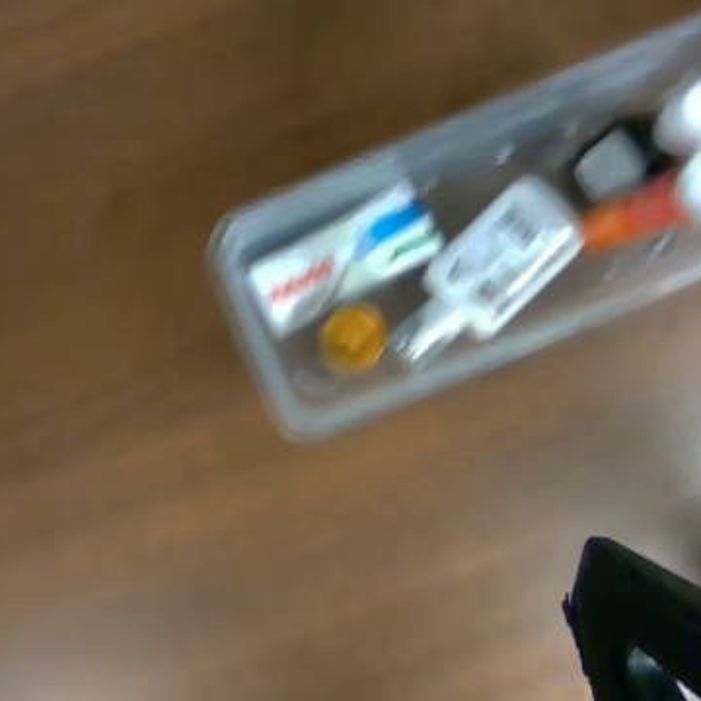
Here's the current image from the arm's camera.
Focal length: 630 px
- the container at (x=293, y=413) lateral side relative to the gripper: Right
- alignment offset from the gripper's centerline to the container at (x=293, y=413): Right: 1 cm, down: 16 cm
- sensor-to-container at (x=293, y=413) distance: 45 cm
